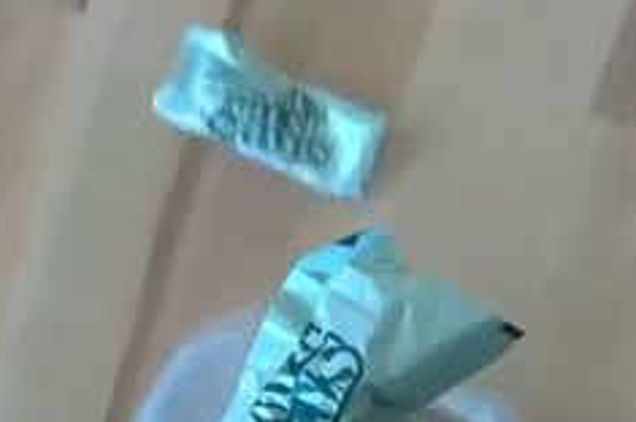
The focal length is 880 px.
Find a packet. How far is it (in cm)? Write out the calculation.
Pixel: (228, 101)
Edges: (177, 68), (373, 161)
Apparent span = sqrt((373 - 177)^2 + (161 - 68)^2) = 217 px
Real span: about 5.4 cm
Distance = focal length * real span / apparent span = 880 * 5.4 / 217 = 21.9 cm
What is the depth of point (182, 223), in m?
0.234
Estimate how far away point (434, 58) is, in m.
0.215
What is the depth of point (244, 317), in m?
0.234
